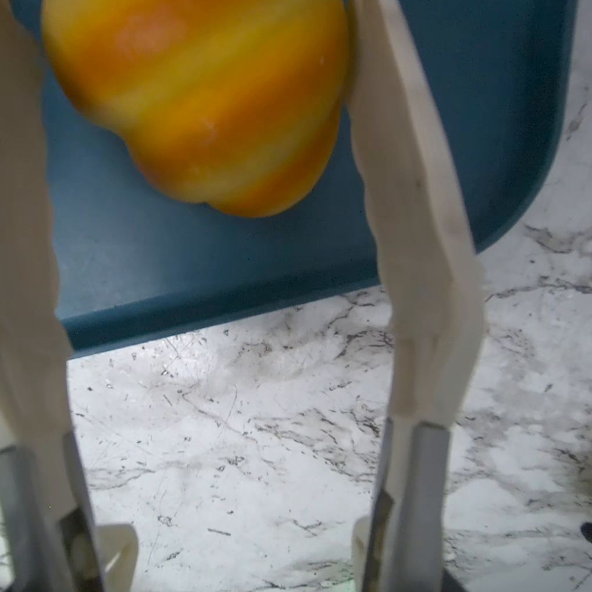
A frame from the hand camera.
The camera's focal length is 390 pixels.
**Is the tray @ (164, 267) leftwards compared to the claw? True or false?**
True

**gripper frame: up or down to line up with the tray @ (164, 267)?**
Up

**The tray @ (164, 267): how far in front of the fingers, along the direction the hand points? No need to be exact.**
Roughly 0.07 m

